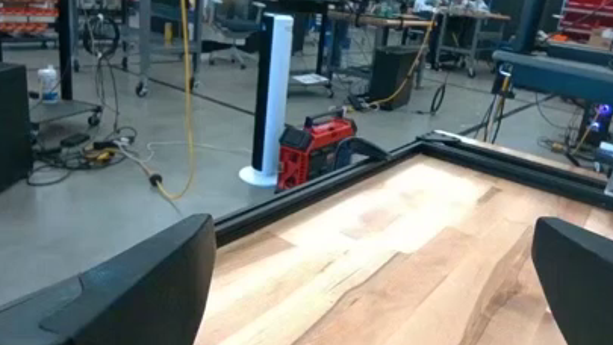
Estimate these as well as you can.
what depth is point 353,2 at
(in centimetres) 409.5 cm.
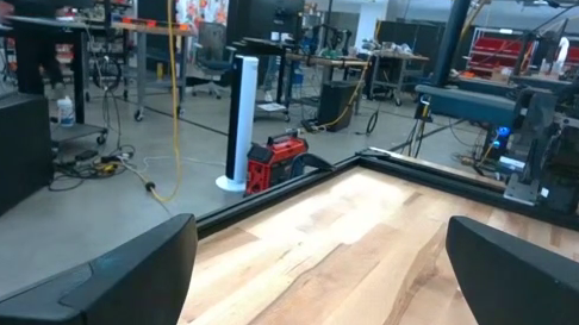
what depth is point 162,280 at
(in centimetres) 8.3 cm.
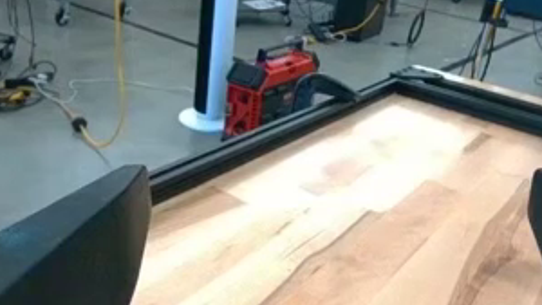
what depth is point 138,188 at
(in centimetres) 10.1 cm.
